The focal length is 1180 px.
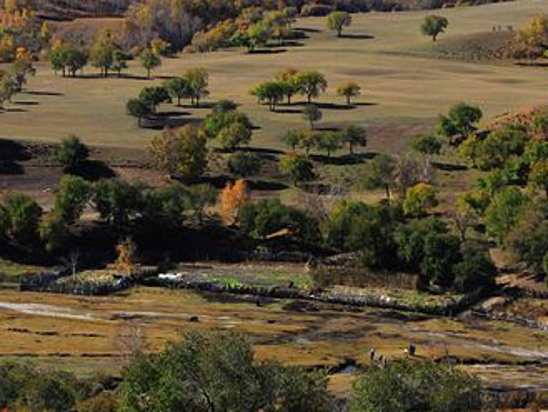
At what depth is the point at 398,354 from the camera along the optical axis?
7185cm

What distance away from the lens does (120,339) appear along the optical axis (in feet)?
229

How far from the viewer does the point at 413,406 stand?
141 feet

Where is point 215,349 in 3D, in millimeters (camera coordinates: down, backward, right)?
(4557, -37713, -1873)

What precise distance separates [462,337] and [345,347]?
9.47 meters

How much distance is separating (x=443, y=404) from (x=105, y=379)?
24001 mm

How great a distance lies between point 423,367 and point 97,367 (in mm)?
24996

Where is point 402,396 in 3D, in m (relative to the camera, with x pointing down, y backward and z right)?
(6.79, -42.96, 4.55)

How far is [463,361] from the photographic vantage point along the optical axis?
71.8 m

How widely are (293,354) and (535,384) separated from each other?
13.8 metres

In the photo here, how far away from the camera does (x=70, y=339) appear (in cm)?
7270

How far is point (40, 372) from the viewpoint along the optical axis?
56.1m

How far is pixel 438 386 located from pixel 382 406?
90.8 inches

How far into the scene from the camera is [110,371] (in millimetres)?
63768

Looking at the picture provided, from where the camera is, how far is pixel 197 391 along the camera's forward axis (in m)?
36.8

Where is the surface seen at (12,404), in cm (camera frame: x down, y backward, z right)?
(832, -4919, -1098)

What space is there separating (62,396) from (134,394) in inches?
402

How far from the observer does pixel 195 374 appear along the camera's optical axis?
36.9m
